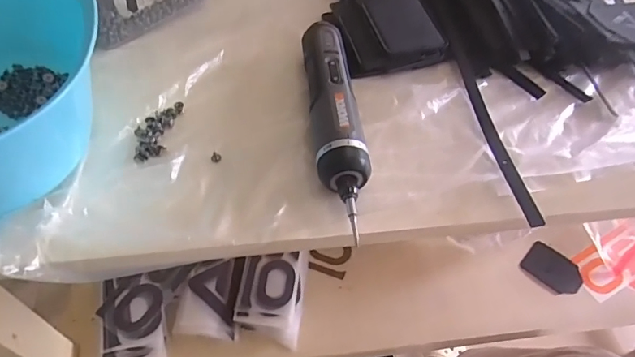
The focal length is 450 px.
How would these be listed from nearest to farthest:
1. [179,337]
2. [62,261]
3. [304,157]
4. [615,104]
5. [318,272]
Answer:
1. [62,261]
2. [304,157]
3. [615,104]
4. [179,337]
5. [318,272]

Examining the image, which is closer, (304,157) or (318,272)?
(304,157)

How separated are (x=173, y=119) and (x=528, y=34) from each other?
31.3 cm

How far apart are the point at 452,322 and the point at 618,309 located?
251mm

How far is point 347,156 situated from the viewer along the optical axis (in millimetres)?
308

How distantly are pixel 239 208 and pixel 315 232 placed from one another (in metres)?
0.056

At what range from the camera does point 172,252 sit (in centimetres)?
29.3

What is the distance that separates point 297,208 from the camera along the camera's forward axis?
0.315m

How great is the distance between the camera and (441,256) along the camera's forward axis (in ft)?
2.247

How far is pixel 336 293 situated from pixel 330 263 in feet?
0.159

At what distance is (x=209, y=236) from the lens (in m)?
0.298

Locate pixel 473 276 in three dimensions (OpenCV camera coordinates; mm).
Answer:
(233, 147, 677)

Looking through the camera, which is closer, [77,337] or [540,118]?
[540,118]

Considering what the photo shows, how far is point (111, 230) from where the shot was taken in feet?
0.968

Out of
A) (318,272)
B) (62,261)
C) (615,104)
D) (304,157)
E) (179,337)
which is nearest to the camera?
(62,261)

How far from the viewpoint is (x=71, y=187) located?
0.310 metres

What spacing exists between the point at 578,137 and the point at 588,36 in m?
0.109

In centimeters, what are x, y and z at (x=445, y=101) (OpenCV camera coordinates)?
(10.7, -6.4, 37.6)

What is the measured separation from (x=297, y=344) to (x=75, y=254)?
39.3 centimetres

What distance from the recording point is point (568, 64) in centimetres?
40.3

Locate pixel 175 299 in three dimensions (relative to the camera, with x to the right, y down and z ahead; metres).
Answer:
(-0.195, 0.167, 0.622)

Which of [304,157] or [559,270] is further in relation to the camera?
[559,270]

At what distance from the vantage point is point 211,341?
0.598 meters
